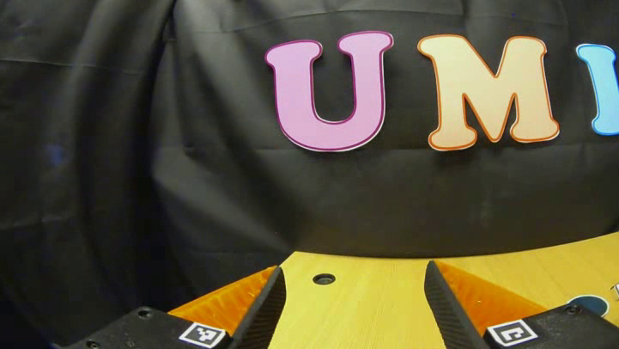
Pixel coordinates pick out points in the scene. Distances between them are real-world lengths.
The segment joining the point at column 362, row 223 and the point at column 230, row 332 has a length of 596 mm.
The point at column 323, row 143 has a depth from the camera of 628 mm.
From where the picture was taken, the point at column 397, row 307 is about 444 mm away.
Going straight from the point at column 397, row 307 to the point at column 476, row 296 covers 426 mm.
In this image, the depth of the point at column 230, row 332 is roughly 83 mm.
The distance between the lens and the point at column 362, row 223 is 653 mm.
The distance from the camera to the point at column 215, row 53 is 664 mm.
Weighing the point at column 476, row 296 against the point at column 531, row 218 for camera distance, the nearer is the point at column 476, row 296.
